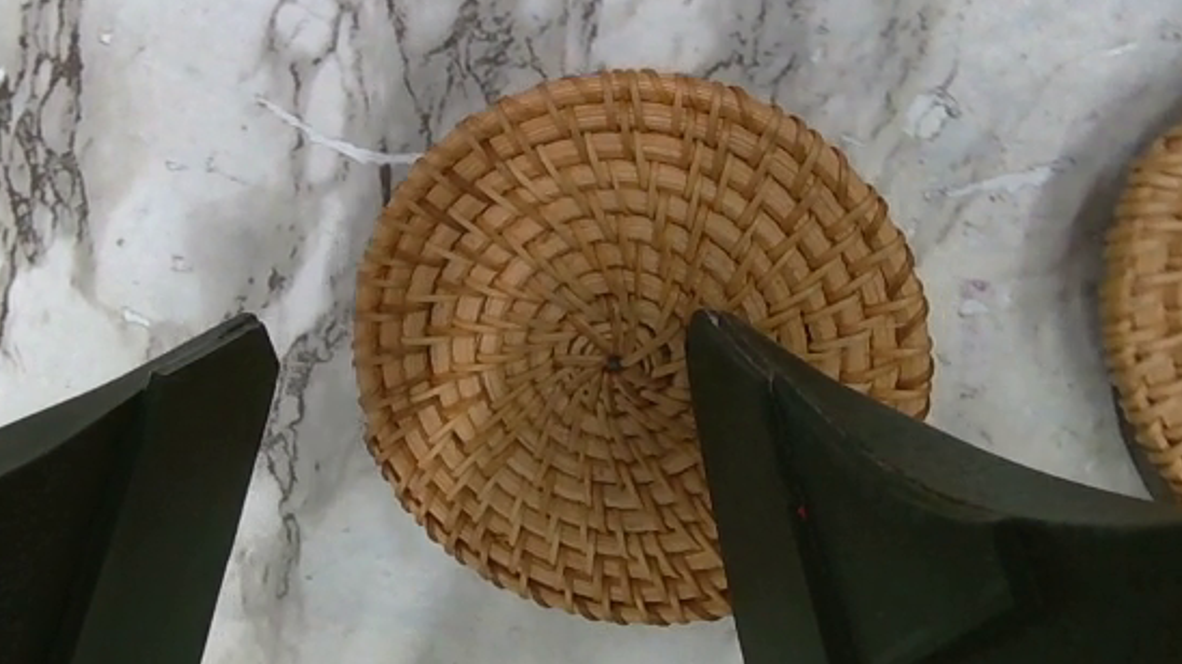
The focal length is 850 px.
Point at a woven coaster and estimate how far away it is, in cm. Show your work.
Position in the image: (542, 259)
Edge pixels: (430, 532), (820, 138)
Apparent size = sqrt((820 - 430)^2 + (532 - 138)^2) = 554 px
Real size ≈ 10.4 cm
Depth = focal length * real size / apparent size = 850 * 10.4 / 554 = 16.0 cm
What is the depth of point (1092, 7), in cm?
13.6
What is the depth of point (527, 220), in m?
0.154
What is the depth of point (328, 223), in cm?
16.8
